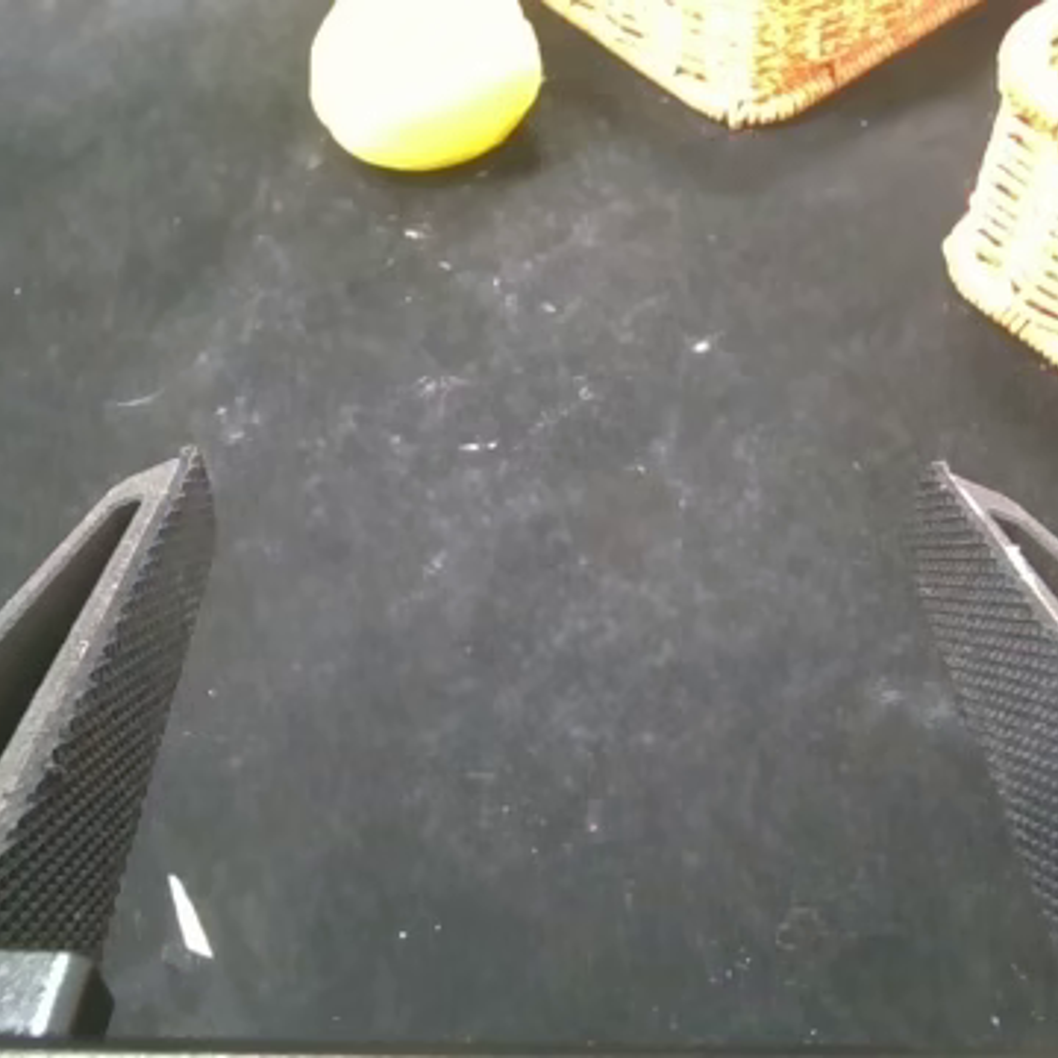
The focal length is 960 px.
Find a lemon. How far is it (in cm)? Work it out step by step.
Location: (427, 77)
Endpoints: (310, 86), (539, 86)
Size in pixels = 539 − 310 = 229 px
Real size ≈ 8.2 cm
Distance from the camera = focal length × real size / size in pixels = 960 × 8.2 / 229 = 34.4 cm
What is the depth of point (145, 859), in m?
0.24
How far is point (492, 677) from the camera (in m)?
0.25
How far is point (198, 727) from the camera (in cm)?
25.9
